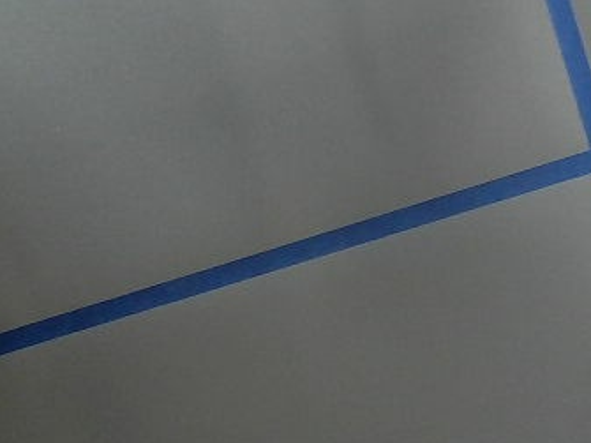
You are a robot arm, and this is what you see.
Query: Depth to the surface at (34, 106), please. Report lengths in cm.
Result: 39.5
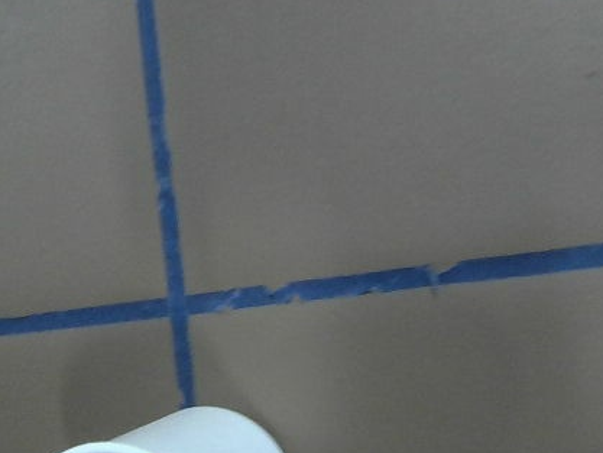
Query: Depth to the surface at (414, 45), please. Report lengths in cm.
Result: 29.9
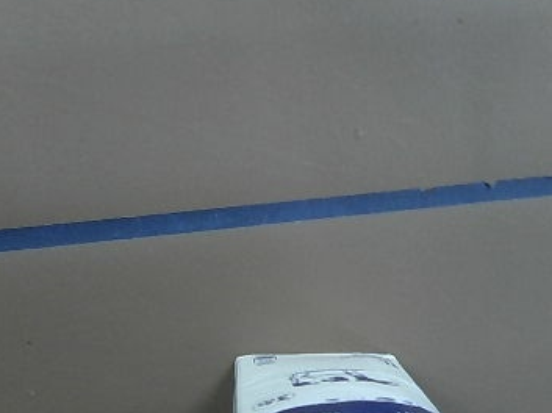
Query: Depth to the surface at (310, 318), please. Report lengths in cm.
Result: 33.4
